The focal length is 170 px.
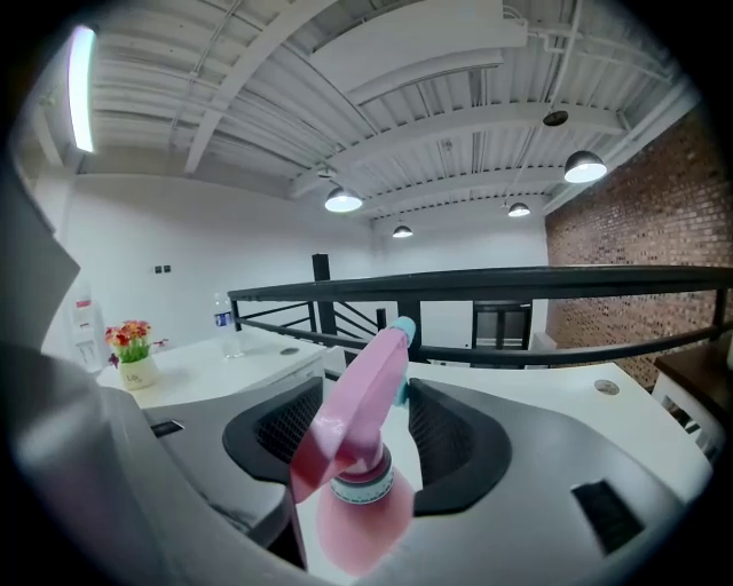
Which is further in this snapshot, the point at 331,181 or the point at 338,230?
the point at 338,230

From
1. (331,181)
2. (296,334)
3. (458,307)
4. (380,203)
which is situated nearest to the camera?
(296,334)

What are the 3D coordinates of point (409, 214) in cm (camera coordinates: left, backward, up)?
(-141.1, -539.0, 258.5)

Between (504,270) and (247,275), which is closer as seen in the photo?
(504,270)

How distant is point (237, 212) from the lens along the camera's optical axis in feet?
8.14

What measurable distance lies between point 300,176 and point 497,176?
4.33 meters

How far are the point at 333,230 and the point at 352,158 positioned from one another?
2.09 meters

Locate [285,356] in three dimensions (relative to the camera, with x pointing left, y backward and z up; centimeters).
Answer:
(28.9, -56.2, -22.9)

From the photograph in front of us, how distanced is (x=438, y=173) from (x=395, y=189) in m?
1.16

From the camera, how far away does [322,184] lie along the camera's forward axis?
3.47m

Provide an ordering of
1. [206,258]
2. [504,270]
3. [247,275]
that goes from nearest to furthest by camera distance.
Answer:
[504,270] → [206,258] → [247,275]

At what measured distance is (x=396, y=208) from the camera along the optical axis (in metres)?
5.21

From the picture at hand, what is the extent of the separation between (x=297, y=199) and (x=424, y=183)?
303.1 cm

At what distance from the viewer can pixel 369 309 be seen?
4530 mm

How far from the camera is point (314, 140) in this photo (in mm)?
2188

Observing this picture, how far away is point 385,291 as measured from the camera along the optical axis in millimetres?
569

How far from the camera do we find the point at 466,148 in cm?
237.3

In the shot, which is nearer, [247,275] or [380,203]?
[247,275]

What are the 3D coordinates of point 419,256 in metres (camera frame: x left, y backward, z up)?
(-1.714, -5.435, 1.147)

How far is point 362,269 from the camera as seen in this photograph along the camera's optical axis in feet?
17.50

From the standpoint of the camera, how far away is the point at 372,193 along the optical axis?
4252 millimetres

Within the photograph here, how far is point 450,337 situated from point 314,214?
5372 millimetres

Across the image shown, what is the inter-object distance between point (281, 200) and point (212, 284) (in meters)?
2.09
